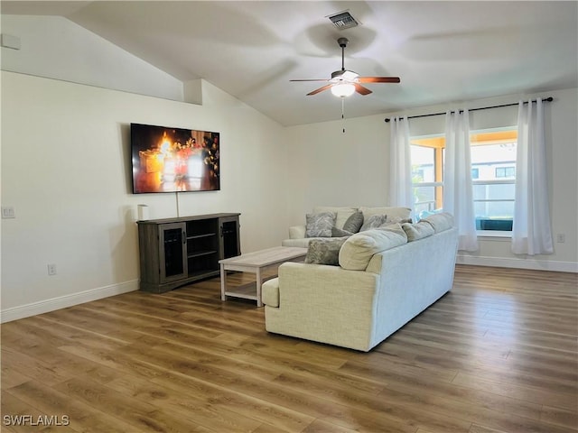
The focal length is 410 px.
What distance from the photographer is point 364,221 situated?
6027 mm

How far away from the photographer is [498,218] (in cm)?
616

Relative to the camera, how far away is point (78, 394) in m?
2.52

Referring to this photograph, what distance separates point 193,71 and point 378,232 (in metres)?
3.99

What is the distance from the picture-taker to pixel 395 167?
6547 mm

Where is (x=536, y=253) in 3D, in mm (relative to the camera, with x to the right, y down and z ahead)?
(3425, 518, 5605)

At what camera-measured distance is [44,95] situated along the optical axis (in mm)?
4312

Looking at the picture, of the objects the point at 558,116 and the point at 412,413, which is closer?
the point at 412,413

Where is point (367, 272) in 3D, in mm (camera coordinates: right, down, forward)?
(568, 411, 2951)

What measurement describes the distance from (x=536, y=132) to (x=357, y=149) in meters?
2.68

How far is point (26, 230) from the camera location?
4.20 m

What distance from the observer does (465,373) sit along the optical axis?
263 cm

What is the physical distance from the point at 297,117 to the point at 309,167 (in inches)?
37.3

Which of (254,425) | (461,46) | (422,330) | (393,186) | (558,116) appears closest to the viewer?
(254,425)

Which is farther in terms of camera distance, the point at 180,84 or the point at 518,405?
the point at 180,84

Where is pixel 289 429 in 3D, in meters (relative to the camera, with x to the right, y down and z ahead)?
(0.00, 1.10, 2.09)

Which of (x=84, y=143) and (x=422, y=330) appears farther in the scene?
(x=84, y=143)

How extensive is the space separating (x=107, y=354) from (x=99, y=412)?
0.90 metres

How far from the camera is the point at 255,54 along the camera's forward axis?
5.17 meters

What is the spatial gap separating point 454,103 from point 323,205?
2.77m

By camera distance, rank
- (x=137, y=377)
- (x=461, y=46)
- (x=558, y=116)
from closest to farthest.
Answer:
1. (x=137, y=377)
2. (x=461, y=46)
3. (x=558, y=116)

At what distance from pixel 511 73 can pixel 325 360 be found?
4307mm

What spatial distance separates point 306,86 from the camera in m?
6.05
